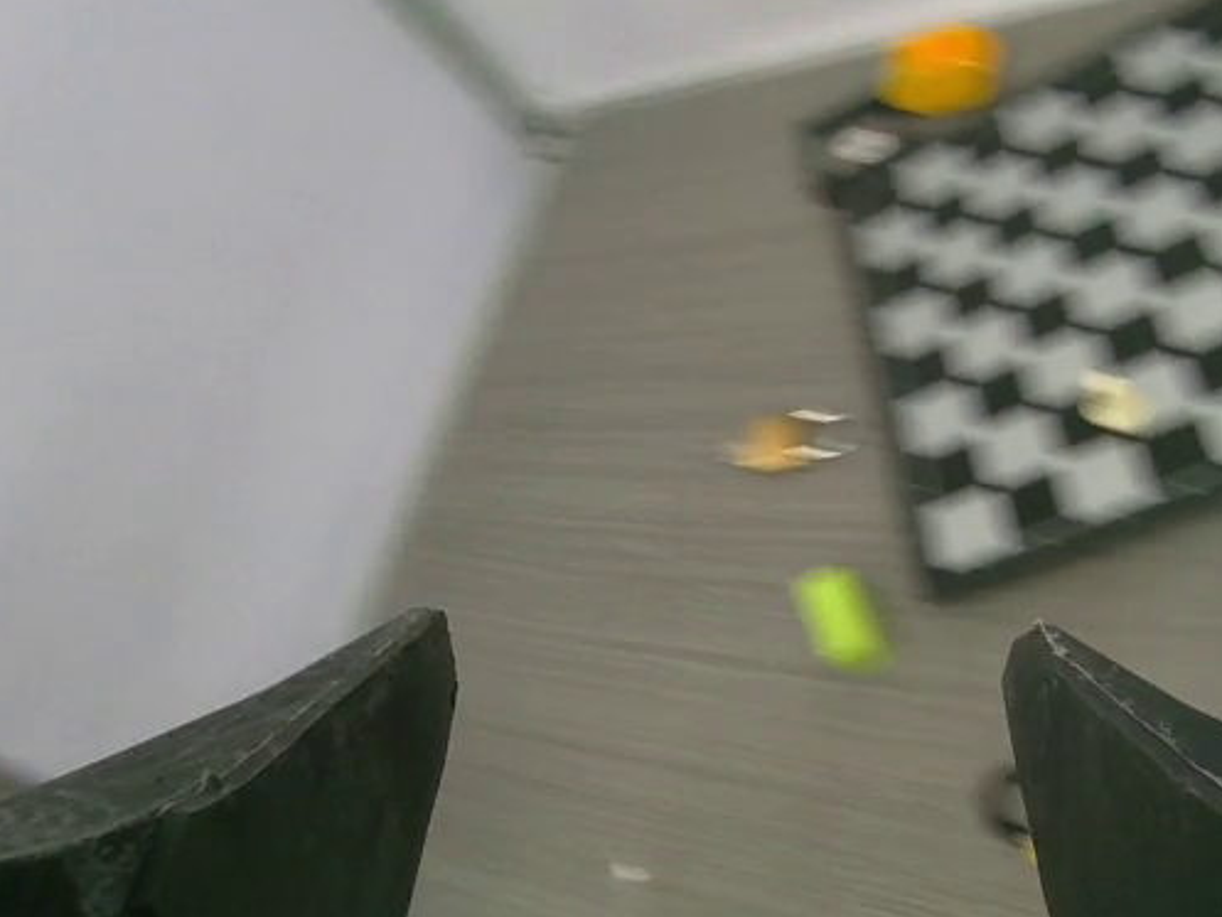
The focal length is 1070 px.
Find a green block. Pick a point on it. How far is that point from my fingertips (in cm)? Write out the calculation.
Where the fingertips would meet: at (727, 646), depth ≈ 14.9 cm
Green block: at (832, 603), depth ≈ 55.7 cm
Ahead = object depth - fingertip depth = 55.7 - 14.9 = 40.8 cm
Right of the fingertips ≈ 4.6 cm
Down from the fingertips ≈ 2.4 cm
Straight-line distance = sqrt(ahead^2 + right^2 + down^2) = sqrt(40.8^2 + 4.6^2 + 2.4^2) = 41.1 cm
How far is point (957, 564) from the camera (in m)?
0.537
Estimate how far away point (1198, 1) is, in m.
0.607
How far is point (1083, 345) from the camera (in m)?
0.549
